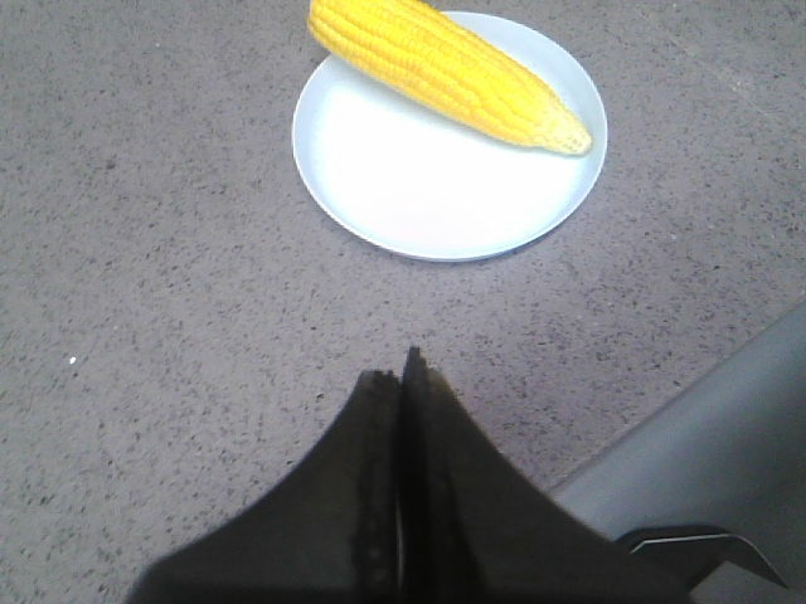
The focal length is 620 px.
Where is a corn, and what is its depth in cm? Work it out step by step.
Location: (401, 43)
Endpoints: (432, 107), (474, 32)
Size in pixels = √((474 - 432)² + (107 - 32)²) = 86 px
Physical size ≈ 4.7 cm
Depth = focal length · physical size / size in pixels = 620 · 4.7 / 86 = 33.9 cm
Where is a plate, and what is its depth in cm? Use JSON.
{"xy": [421, 185], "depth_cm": 36.2}
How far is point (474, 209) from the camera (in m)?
0.353
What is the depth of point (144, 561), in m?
0.278
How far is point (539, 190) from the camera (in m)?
0.357
